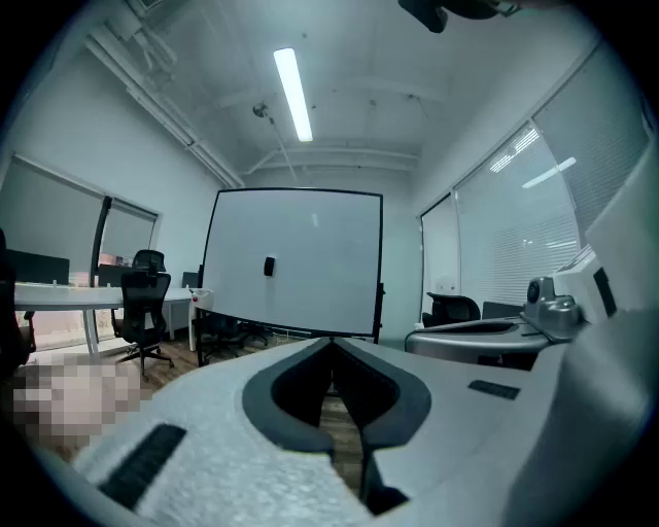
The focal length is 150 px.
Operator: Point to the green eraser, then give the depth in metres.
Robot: not in view
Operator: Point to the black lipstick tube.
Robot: black lipstick tube not found
